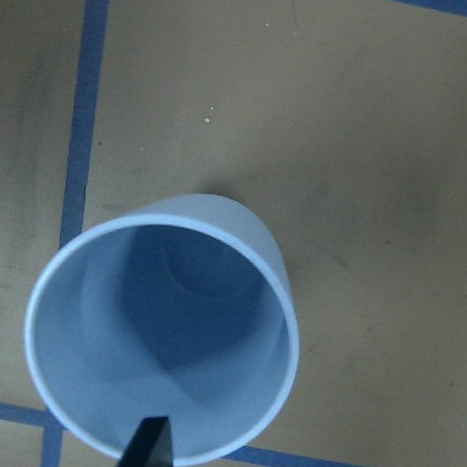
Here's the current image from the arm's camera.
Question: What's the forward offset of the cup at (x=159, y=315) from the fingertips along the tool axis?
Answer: 0.073m

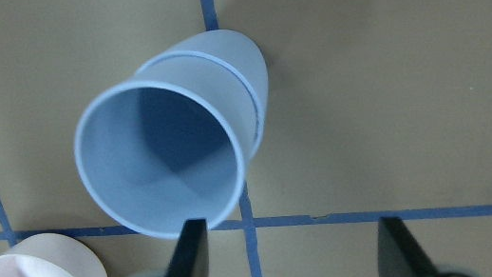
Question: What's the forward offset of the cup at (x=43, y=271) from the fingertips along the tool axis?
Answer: 0.256m

